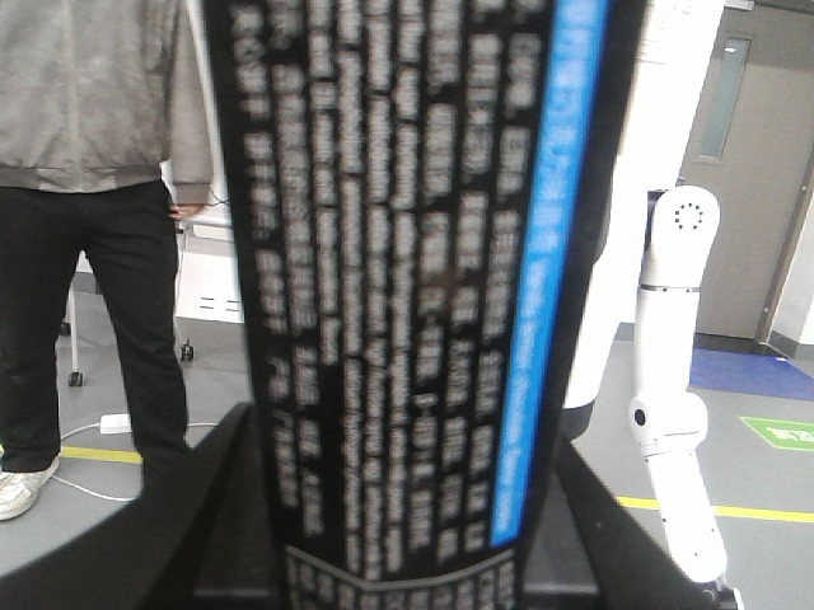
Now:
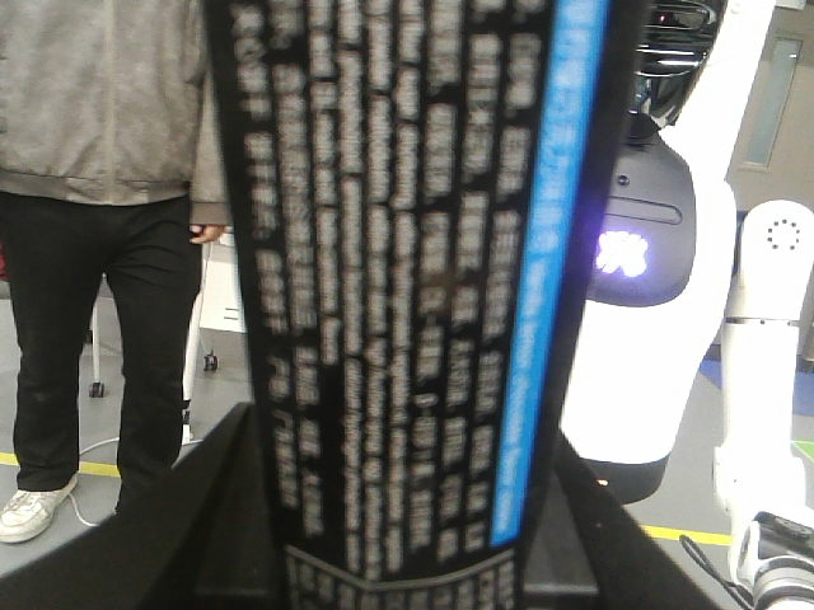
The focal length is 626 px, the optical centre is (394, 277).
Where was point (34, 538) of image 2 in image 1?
[20, 515]
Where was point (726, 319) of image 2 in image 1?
[641, 286]
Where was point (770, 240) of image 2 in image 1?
[677, 221]
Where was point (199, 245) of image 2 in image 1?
[176, 233]
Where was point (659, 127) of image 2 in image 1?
hidden
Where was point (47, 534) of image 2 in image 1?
[32, 512]
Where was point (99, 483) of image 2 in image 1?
[81, 465]
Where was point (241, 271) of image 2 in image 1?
on the gripper
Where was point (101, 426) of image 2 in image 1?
[81, 413]
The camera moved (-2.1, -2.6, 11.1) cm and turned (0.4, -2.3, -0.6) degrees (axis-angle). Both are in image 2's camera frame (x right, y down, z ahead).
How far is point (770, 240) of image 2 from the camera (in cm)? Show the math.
Match in image 1: (677, 221)
Lens distortion: small
Without the rotation = (677, 221) rotated by (-0.4, 2.3, 0.6) degrees = (708, 228)
Disparity in x = 708 - 770 = -62 px
Pixels from centre = 708 - 394 = 314 px
Depth = (focal length * move right - pixels from centre * move ahead) / disparity = (626 * (-2.1) - 314 * 11.1) / (-62) = (-1314.6 - 3485.4) / (-62) = -4800 / (-62) = 77.4 cm
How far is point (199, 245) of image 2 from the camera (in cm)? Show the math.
Match in image 1: (176, 233)
Lens distortion: small
Without the rotation = (176, 233) rotated by (-0.4, 2.3, 0.6) degrees = (204, 236)
Disparity in y = 236 - 245 = -9 px, too small to triangulate
Depth by eye: about 141.0 cm
